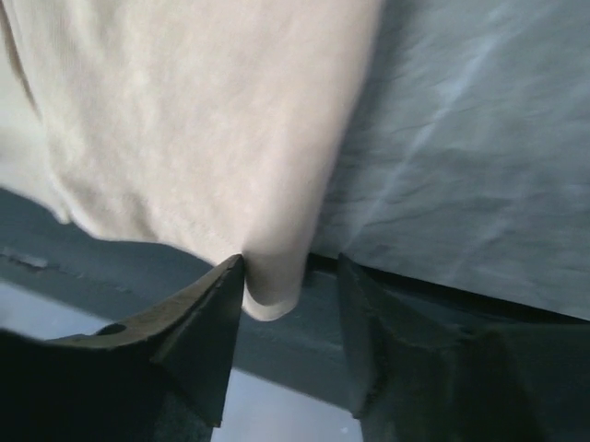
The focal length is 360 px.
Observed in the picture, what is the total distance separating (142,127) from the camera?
0.448 ft

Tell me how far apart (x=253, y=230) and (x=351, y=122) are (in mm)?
54

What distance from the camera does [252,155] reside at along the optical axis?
0.401 feet

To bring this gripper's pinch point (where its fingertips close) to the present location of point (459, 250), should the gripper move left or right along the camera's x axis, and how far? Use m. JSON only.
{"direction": "right", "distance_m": 0.058}

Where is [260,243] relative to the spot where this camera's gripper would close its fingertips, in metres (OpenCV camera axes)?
(-0.010, -0.009, -0.014)

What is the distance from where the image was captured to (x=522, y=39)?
0.080 m

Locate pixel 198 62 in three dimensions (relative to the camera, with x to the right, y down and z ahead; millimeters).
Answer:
(-32, -48, 110)

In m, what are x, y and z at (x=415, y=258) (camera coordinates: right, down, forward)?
(0.041, 0.014, 0.130)

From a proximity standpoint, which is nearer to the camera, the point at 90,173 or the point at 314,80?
the point at 314,80

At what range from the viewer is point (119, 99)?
0.132 m

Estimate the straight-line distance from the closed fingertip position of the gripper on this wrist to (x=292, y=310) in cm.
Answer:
3.8

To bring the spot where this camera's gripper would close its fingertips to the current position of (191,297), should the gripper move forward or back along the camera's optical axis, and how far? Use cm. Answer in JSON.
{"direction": "back", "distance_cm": 5.2}

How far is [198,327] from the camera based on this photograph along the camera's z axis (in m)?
0.088

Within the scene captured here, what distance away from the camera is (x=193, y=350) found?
0.084m

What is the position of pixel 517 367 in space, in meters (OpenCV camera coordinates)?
(0.019, 0.013, 0.032)

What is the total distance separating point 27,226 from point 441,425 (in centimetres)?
26.5

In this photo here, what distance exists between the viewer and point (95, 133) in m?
0.147

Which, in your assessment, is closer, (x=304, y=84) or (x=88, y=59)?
(x=304, y=84)

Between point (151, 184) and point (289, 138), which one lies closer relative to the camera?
point (289, 138)

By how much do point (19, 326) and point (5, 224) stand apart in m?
0.206

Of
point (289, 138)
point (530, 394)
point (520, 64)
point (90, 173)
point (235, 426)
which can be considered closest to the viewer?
point (530, 394)

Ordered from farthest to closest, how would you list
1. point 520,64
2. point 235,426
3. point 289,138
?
point 235,426 → point 289,138 → point 520,64

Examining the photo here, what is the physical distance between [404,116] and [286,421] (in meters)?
0.250

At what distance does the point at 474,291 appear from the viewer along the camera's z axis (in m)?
0.130

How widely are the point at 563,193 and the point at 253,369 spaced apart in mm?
197

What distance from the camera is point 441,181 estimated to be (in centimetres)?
10.8

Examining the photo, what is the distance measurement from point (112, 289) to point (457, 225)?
0.214m
